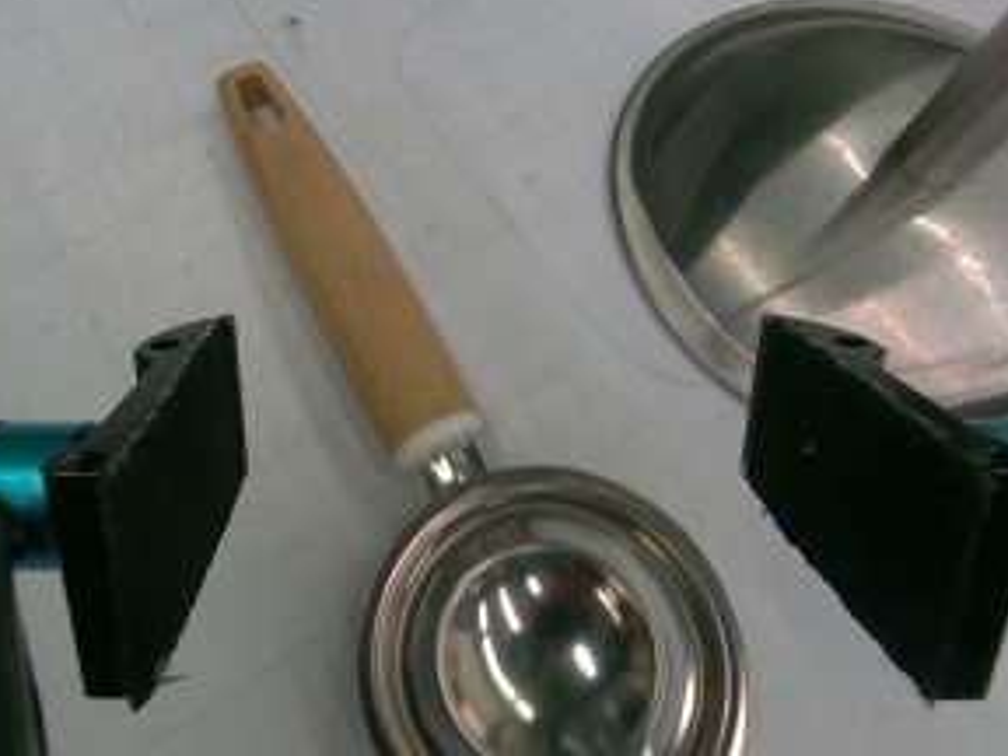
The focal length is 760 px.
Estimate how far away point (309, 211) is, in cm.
18.1
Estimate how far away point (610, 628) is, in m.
0.15
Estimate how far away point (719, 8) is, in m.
0.23
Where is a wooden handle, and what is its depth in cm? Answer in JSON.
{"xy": [351, 285], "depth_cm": 17.1}
